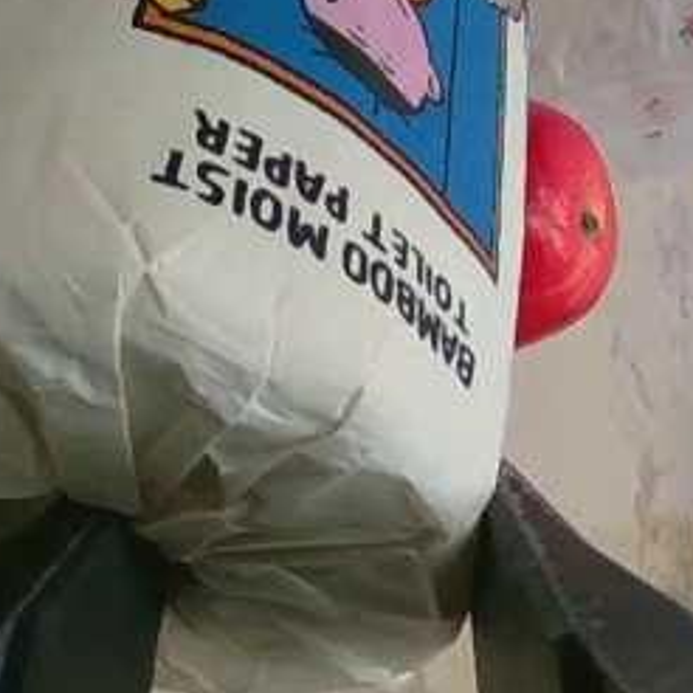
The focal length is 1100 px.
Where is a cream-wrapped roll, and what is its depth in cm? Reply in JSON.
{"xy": [88, 170], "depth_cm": 9.6}
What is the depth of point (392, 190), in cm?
11.6
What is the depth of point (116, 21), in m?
0.10
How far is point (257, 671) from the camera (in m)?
0.14
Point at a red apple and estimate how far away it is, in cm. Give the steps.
Pixel: (570, 209)
Endpoints: (563, 328), (576, 123)
Size in the image = sqrt((576 - 563)**2 + (328 - 123)**2) = 205 px
Real size ~ 5.7 cm
Distance = focal length * real size / size in the image = 1100 * 5.7 / 205 = 30.6 cm
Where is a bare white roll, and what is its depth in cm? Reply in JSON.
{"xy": [663, 43], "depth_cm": 39.1}
